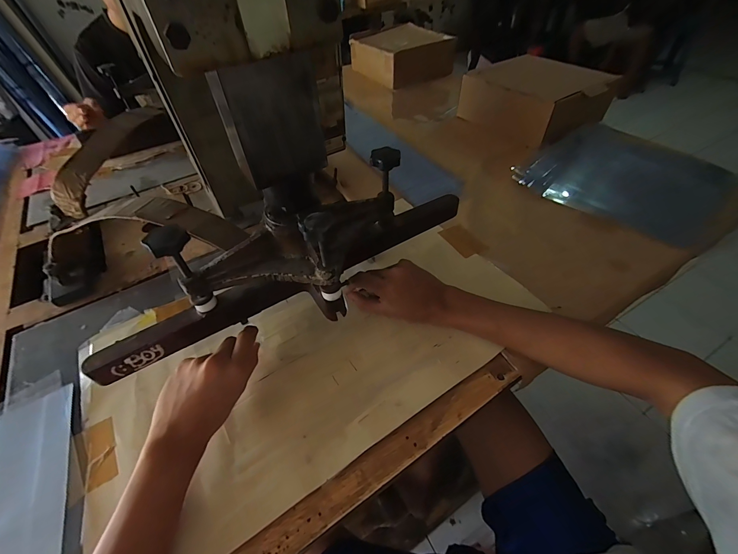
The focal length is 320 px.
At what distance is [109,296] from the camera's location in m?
0.495

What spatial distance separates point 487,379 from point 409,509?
1.649 ft

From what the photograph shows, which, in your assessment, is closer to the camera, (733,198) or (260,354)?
(260,354)

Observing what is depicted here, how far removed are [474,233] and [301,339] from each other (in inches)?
12.99

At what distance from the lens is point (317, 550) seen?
545mm

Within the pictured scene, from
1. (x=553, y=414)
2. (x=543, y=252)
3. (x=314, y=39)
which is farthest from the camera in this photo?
(x=553, y=414)

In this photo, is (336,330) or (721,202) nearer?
(336,330)

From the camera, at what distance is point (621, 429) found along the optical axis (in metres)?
1.027

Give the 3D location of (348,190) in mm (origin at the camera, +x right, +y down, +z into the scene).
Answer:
(-40, -171, 641)

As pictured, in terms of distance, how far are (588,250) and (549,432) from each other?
923mm

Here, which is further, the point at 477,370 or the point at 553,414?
the point at 553,414

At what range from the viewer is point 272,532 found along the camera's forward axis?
29.4cm

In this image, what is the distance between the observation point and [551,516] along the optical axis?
44.2 centimetres

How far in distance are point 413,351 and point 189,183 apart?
0.612 meters

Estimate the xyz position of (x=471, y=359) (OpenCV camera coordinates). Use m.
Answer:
(0.128, 0.102, 0.399)

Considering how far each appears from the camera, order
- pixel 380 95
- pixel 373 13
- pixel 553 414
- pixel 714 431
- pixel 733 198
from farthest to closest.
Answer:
1. pixel 373 13
2. pixel 553 414
3. pixel 380 95
4. pixel 733 198
5. pixel 714 431

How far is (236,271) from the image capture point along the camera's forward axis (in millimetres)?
336

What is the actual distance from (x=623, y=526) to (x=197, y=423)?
1.315 m

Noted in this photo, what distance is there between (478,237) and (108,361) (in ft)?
1.687

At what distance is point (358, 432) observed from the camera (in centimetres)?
34.0

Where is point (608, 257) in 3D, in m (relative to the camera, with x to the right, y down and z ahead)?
(0.367, -0.029, 0.492)

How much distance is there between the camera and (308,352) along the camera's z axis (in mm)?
408

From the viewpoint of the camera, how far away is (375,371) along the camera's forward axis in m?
0.388
